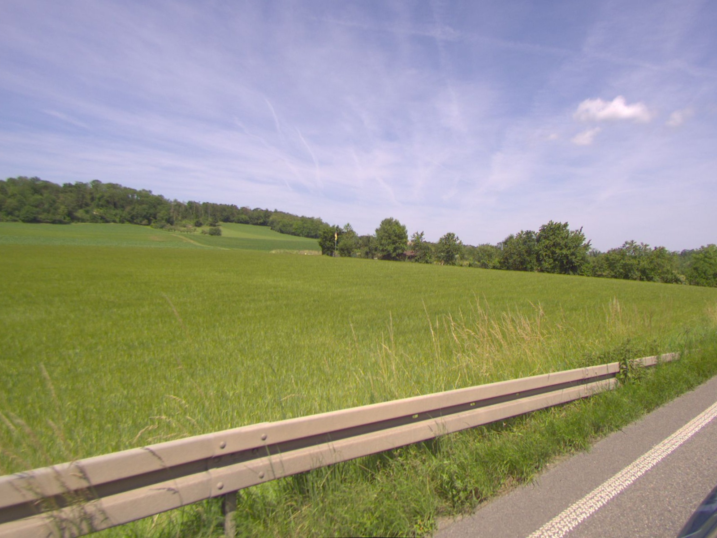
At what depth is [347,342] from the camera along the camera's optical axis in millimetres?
13405

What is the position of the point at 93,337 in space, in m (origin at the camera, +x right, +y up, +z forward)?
(-7.44, -1.84, 12.85)

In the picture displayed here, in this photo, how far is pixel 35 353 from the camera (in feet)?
36.2

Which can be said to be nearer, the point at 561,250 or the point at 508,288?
the point at 508,288

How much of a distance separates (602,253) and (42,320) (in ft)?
252

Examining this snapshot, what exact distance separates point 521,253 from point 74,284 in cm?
6653

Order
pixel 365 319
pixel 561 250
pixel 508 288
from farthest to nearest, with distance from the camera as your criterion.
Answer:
pixel 561 250 > pixel 508 288 > pixel 365 319

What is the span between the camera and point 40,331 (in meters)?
13.4

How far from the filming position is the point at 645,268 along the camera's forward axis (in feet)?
232

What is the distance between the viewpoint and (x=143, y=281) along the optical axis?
27.8m

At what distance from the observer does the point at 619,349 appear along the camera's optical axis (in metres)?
15.1

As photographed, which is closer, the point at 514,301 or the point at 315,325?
the point at 315,325

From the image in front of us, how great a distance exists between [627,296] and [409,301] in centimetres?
1878

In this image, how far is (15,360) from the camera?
34.1 feet

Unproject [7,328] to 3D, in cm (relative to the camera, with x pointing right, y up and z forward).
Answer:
(-1037, -171, 1359)

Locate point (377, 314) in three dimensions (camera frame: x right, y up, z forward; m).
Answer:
(0.79, -1.82, 18.48)

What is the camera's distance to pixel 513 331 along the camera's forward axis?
1582 centimetres

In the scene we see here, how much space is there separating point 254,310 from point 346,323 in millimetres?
4611

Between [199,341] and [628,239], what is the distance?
77.0m

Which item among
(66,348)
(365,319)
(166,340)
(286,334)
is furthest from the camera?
(365,319)

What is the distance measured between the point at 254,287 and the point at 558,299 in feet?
60.1

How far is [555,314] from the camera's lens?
20718 millimetres

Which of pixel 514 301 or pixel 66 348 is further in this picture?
pixel 514 301
